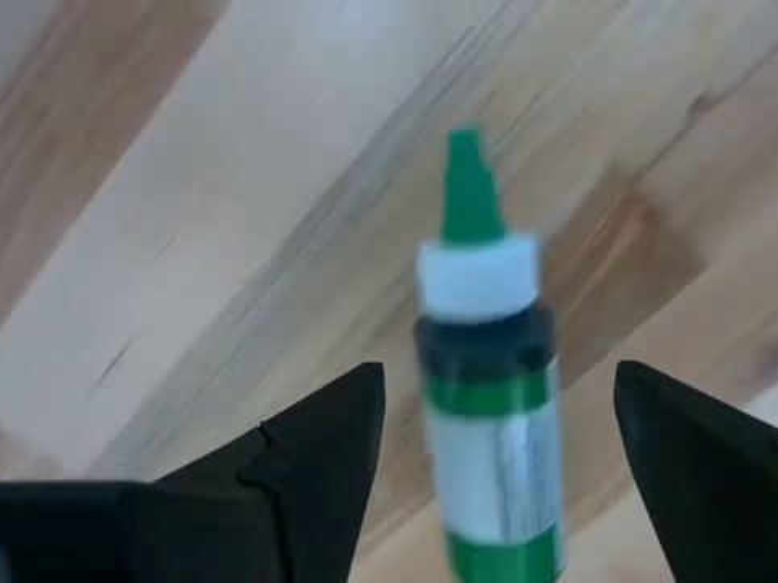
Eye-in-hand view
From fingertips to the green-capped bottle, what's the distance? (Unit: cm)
1.2

